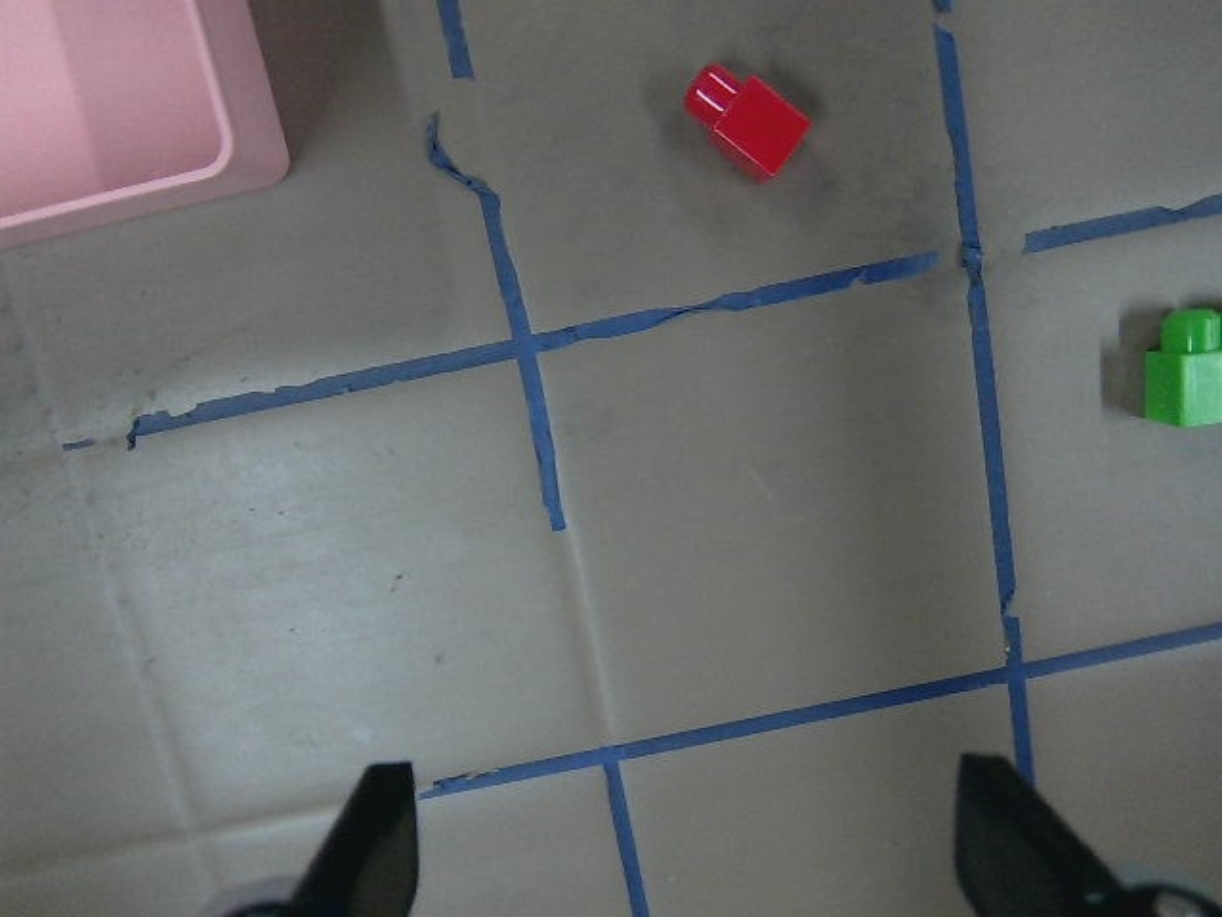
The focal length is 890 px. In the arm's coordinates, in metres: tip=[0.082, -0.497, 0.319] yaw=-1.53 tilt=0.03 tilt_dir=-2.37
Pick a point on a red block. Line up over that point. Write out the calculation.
Red block: pixel (757, 128)
Going straight down, the gripper lands at: (625, 483)
Error right in the image ≈ 0.064 m
Error up in the image ≈ 0.175 m
Image right, in the arm's axes = (cos(yaw), sin(yaw)) = (cos(-1.53), sin(-1.53)) = (0.041, -0.999)
Image up, in the arm's axes = (-sin(yaw), cos(yaw)) = (0.999, 0.041)
Move = error right * image right + error up * image up = 0.064 * (0.041, -0.999) + 0.175 * (0.999, 0.041) = (0.177, -0.057) m
Target = tip + move = (0.082, -0.497) + (0.177, -0.057) = (0.259, -0.554) m
Distance to move = sqrt(0.177^2 + (-0.057)^2) = 0.186 m
Lined up already (within 0.02 m)? 0.186 >= 0.02, so no
